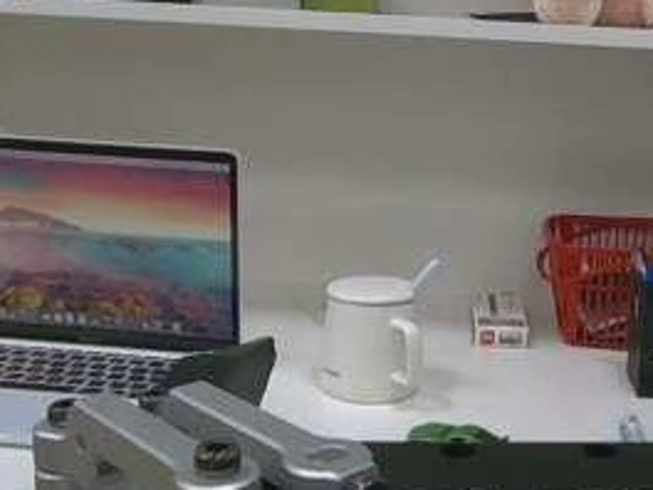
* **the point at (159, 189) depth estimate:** 35.3 inches
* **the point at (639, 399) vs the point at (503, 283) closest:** the point at (639, 399)
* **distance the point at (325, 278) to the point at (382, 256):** 3.0 inches
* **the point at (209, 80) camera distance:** 46.7 inches
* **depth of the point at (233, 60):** 46.2 inches
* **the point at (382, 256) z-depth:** 47.1 inches
